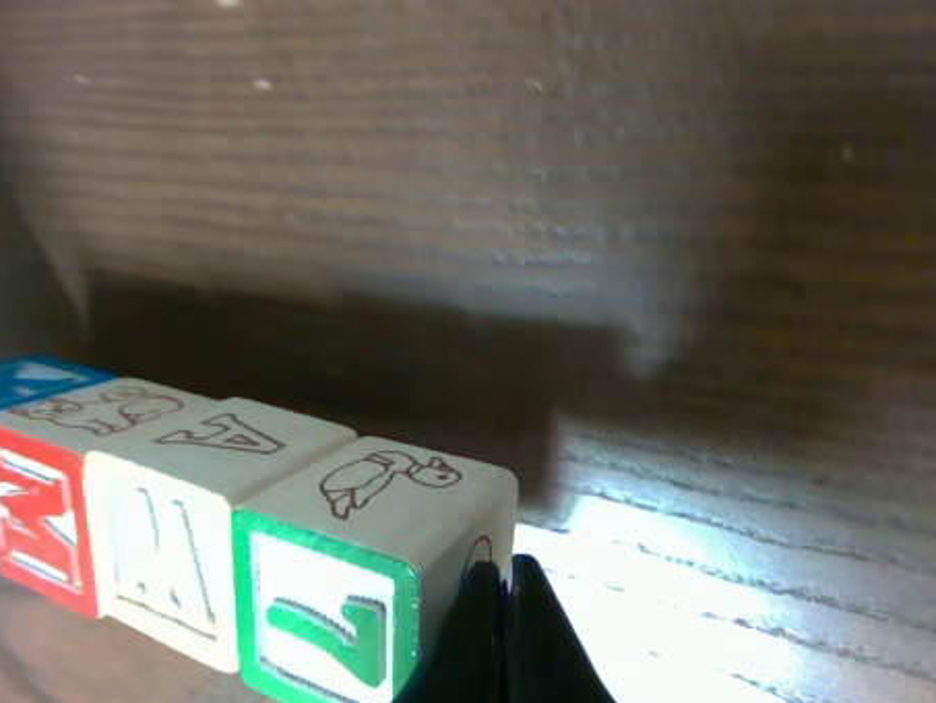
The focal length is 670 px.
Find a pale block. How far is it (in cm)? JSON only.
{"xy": [168, 484], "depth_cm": 9.4}
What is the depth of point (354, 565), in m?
0.082
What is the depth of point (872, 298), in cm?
10.1
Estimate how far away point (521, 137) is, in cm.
11.6
